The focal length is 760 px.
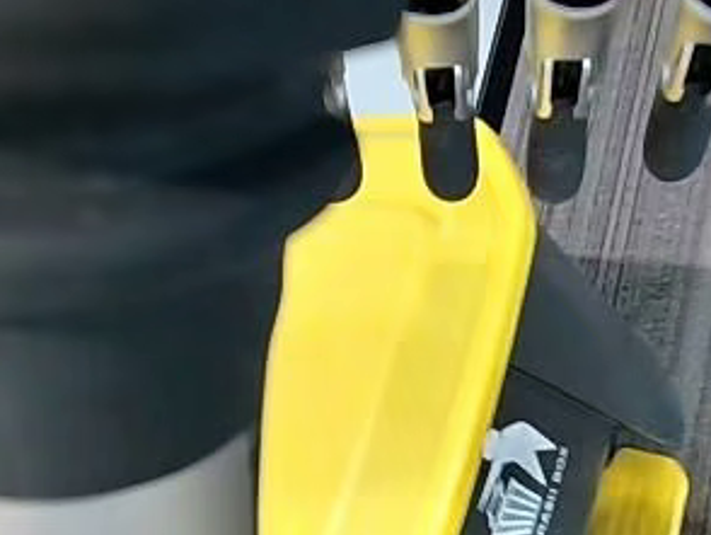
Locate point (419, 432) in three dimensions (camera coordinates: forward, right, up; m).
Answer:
(0.291, 0.026, -0.065)

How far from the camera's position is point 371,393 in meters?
0.311

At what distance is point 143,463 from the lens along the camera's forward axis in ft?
0.231

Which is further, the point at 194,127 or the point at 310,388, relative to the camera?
the point at 310,388

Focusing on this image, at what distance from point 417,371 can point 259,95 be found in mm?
251

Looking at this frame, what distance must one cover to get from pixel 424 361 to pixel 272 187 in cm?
24.4

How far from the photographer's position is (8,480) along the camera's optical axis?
0.224 feet

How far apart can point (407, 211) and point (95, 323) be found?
277 millimetres

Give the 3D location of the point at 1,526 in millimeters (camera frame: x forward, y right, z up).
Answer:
(71, -33, -24)

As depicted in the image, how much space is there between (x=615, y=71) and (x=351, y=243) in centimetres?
57.7

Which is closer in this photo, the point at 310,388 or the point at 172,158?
the point at 172,158

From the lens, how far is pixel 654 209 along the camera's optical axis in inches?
28.45

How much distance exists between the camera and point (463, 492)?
0.908 ft

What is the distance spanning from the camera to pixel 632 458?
0.600 meters

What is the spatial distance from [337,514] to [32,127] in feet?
0.873

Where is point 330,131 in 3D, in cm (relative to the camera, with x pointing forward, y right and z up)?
(6.9, -0.2, 1.2)

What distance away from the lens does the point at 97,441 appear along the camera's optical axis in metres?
0.068

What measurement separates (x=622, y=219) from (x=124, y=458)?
2.397 feet

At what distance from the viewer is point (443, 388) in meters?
0.292

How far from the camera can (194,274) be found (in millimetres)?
63
